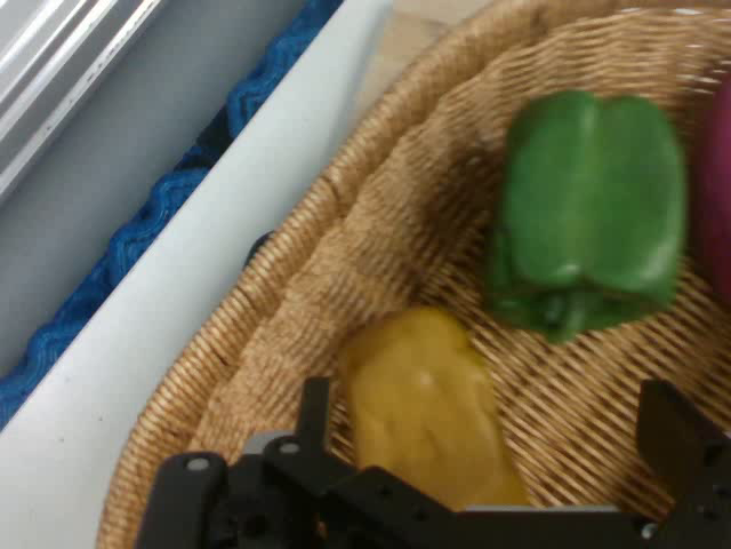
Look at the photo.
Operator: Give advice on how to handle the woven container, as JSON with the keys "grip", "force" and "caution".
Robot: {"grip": "hold it by the rim", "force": "gentle but firm", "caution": "keep it level so the contents don't roll out"}
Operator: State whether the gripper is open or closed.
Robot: It is open.
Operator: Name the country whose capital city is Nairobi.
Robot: Nairobi is the capital of Kenya.
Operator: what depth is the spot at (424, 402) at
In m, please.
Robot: 0.228 meters
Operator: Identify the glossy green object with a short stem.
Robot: It is a green bell pepper, possibly a toy one.
